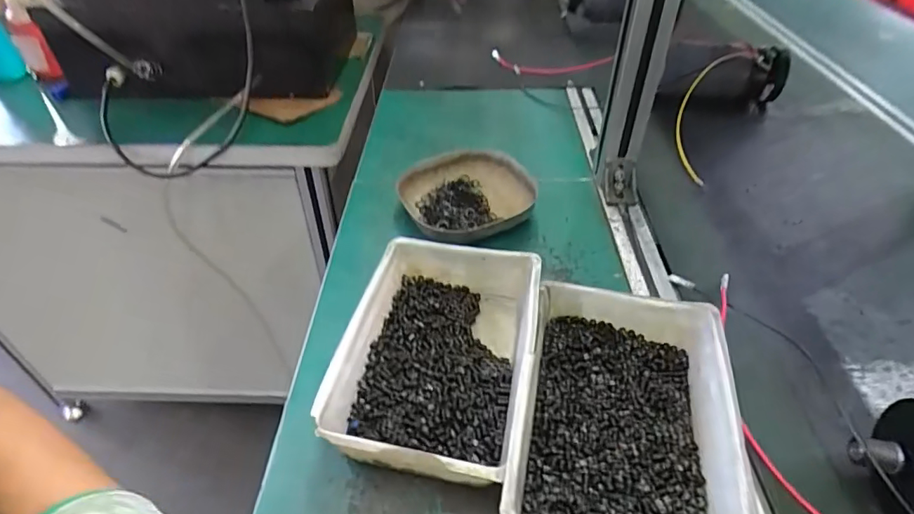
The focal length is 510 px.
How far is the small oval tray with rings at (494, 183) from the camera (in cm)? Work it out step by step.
Edge pixels: (397, 194), (538, 194)
Actual size ≈ 16.0 cm
Size in the image = 538 - 397 = 141 px
Distance from the camera = focal length * actual size / size in the image = 510 * 16.0 / 141 = 57.9 cm
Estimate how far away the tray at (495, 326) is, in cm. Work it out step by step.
Edge pixels: (450, 244), (404, 471)
Actual size ≈ 18.4 cm
Size in the image = sqrt((450 - 404)^2 + (471 - 244)^2) = 232 px
Distance from the camera = focal length * actual size / size in the image = 510 * 18.4 / 232 = 40.4 cm
